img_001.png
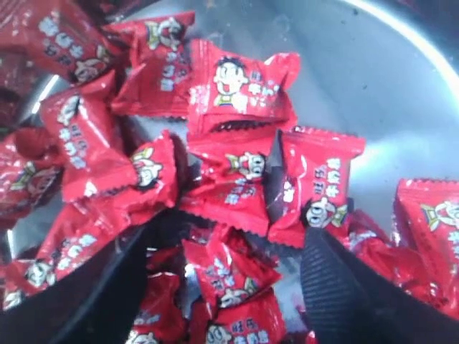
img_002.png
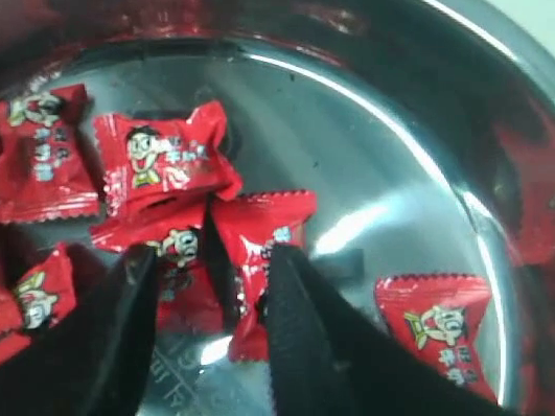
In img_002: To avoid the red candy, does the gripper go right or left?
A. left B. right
B. right
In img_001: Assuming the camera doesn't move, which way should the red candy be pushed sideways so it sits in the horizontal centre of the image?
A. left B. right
A. left
